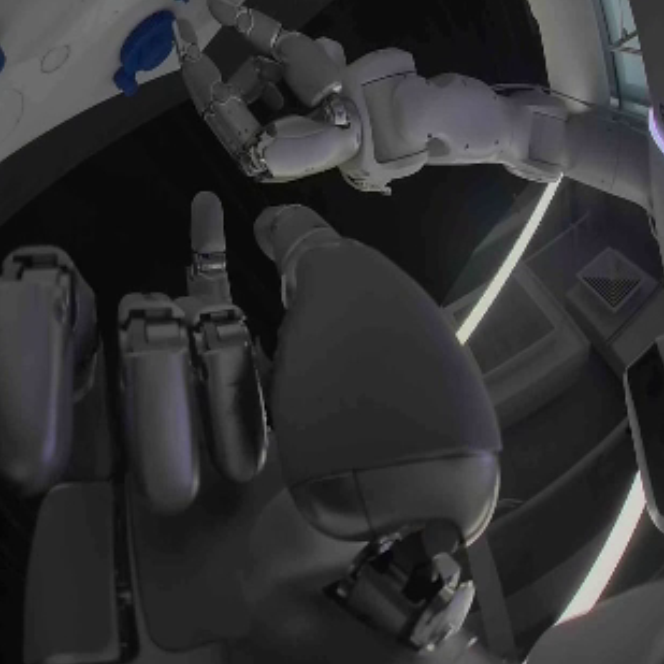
Need to know the nearer one: the spot at column 48, row 87 or the spot at column 194, row 13. Format: JSON
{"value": "spot at column 48, row 87"}

What distance separates the spot at column 39, row 31 from the spot at column 35, row 142, in centimetres? Round it. Format: JSON
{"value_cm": 15}

Identify the one closer to the camera: the spot at column 35, row 106 or the spot at column 170, row 26. Format: JSON
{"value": "spot at column 35, row 106"}

Between the spot at column 170, row 26 and the spot at column 48, row 87, what's the distance, in centimetres? Round it. Format: JSON
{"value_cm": 12}

